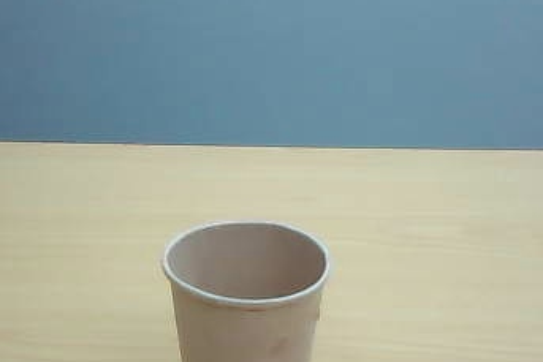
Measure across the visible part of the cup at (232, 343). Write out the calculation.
Physical size ≈ 6.0 cm
Edge pixels: (180, 352), (316, 329)
Apparent size = √((316 − 180)² + (352 − 329)²) = 138 px
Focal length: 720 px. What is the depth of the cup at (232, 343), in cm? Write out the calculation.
Distance from the camera = focal length × physical size ÷ apparent size = 720 × 6.0 ÷ 138 = 31.3 cm
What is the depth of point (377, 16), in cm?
67.1
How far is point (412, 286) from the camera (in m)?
0.475
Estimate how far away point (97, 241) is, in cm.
53.0
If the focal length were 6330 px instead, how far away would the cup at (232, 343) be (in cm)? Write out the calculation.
Distance from the camera = focal length × physical size ÷ apparent size = 6330 × 6.0 ÷ 138 = 275.2 cm
